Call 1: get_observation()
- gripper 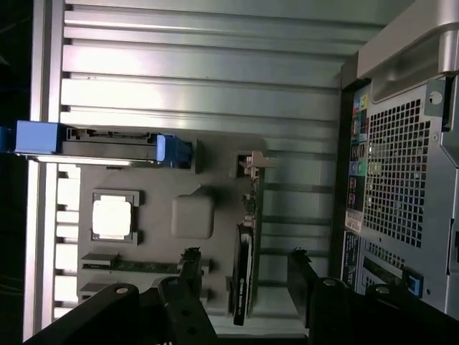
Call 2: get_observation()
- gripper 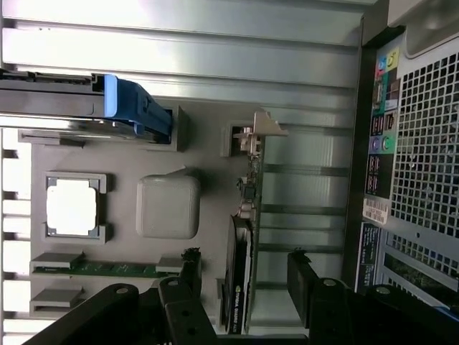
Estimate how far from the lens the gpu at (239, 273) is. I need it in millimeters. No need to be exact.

Its depth is about 201 millimeters.

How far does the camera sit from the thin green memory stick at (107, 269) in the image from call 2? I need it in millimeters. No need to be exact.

The camera is 256 millimeters from the thin green memory stick at (107, 269) in the image from call 2.

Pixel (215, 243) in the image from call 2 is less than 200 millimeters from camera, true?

No.

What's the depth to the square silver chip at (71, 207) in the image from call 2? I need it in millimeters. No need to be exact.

Maybe 250 millimeters.

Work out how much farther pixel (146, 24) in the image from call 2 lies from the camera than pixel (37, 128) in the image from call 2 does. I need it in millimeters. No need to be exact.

138 millimeters behind.

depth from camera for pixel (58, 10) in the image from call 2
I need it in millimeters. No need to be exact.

259 millimeters from the camera.

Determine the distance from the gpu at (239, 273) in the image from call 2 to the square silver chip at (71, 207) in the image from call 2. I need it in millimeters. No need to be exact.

Around 162 millimeters.

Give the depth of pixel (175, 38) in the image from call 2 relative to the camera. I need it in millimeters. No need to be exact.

Close to 264 millimeters.

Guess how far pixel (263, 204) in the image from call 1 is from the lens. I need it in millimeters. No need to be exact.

I'd say 342 millimeters.

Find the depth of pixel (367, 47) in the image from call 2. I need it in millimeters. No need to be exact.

Depth: 254 millimeters.

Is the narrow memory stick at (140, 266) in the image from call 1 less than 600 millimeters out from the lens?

Yes.

